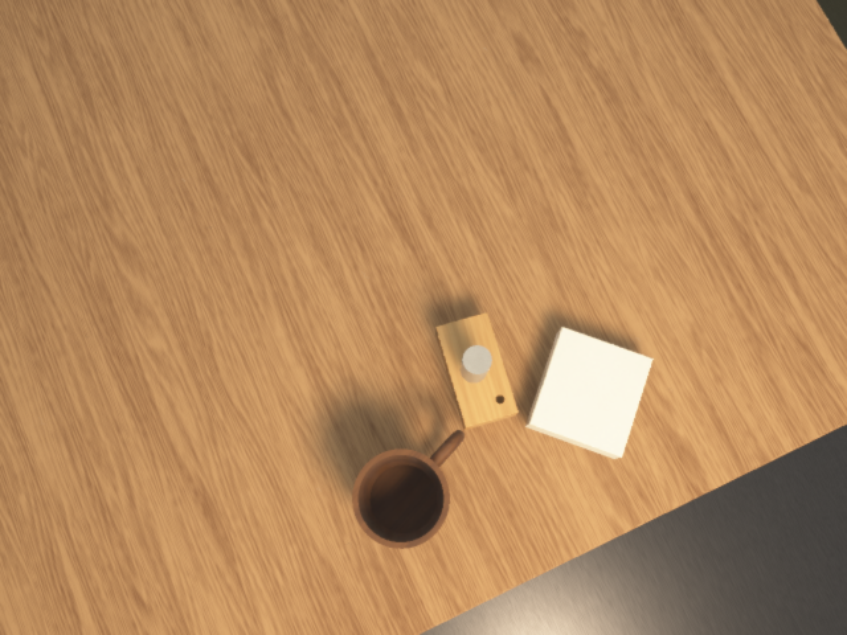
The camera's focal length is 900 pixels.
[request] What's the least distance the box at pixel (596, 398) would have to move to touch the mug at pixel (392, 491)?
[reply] 0.06 metres
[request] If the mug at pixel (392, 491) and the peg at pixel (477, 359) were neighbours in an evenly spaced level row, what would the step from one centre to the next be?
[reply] 0.12 metres
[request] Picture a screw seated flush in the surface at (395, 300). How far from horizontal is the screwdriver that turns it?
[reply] 90 degrees
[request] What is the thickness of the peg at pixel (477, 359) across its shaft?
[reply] 0.02 metres
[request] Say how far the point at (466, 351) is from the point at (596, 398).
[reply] 0.12 metres
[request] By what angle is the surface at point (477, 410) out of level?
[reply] 0 degrees
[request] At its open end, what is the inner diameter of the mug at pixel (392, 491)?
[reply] 0.06 metres
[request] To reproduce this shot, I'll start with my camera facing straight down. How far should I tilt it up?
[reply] 12 degrees
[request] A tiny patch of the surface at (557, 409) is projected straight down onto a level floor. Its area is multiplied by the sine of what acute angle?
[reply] 90 degrees
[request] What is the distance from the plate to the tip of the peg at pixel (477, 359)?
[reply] 0.05 metres
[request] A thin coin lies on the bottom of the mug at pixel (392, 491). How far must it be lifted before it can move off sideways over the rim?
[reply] 0.08 metres
